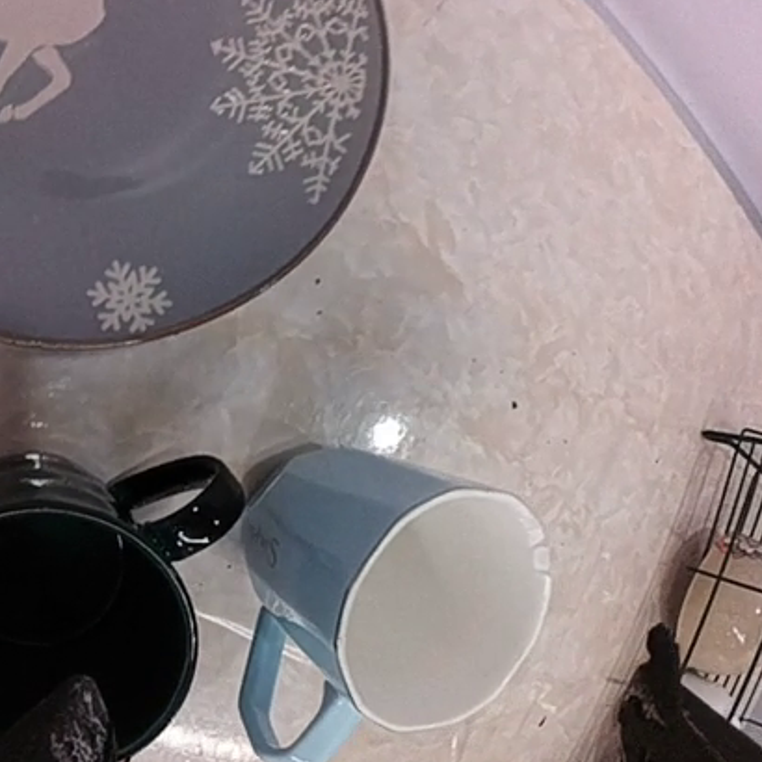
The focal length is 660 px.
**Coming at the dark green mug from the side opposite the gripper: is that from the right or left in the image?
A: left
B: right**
A

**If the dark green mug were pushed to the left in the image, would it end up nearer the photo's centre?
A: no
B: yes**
A

